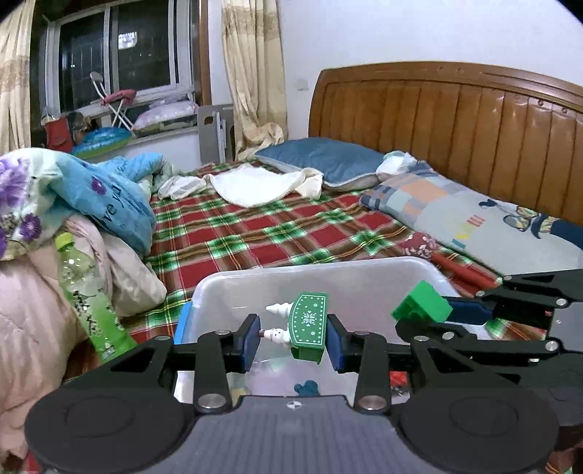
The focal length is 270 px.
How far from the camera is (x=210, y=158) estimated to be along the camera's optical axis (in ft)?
6.161

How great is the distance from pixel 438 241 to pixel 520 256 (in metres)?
0.216

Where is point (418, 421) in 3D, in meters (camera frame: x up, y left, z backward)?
(-0.037, -0.029, -0.048)

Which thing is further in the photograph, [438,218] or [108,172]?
[438,218]

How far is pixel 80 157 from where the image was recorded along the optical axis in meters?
1.311

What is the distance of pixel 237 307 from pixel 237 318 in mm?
17

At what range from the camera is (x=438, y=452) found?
0.125 feet

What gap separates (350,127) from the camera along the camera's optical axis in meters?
1.236

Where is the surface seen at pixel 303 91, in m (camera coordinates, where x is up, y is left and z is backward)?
(1.156, -0.084, -1.626)

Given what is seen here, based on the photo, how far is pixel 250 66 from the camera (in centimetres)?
154.5

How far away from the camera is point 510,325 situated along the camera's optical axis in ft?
1.140

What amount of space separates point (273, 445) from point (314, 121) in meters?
1.662

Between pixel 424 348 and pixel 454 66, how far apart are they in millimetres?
1121

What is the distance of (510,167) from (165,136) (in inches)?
80.04

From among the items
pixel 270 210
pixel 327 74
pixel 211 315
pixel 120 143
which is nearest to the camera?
pixel 211 315

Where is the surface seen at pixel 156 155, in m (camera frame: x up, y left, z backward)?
(0.443, 0.578, -1.003)

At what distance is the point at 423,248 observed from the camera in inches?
19.39

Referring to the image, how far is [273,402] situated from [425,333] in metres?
0.119

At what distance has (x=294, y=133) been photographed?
1903mm

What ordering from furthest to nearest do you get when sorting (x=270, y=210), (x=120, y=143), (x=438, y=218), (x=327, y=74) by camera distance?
(x=120, y=143) > (x=327, y=74) > (x=270, y=210) > (x=438, y=218)

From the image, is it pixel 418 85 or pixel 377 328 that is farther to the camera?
pixel 418 85

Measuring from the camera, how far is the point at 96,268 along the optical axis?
30.2cm

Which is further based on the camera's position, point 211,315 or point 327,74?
point 327,74
